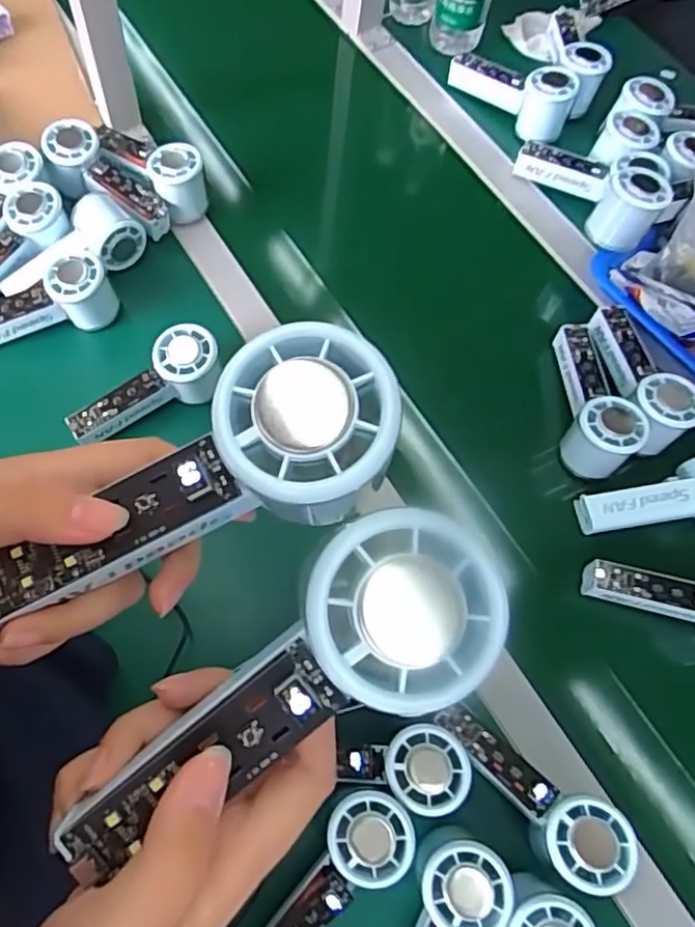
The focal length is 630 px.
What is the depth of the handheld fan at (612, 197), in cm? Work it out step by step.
Opposite edges: (513, 166), (671, 204)
Real size ≈ 17.0 cm
Size in pixels = √((671 − 513)² + (204 − 166)²) = 163 px
Depth = focal length × real size ÷ size in pixels = 630 × 17.0 ÷ 163 = 65.7 cm
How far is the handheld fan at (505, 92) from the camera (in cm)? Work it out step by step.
Opposite edges: (448, 84), (574, 100)
Real size ≈ 14.8 cm
Size in pixels = √((574 − 448)² + (100 − 84)²) = 127 px
Depth = focal length × real size ÷ size in pixels = 630 × 14.8 ÷ 127 = 73.4 cm
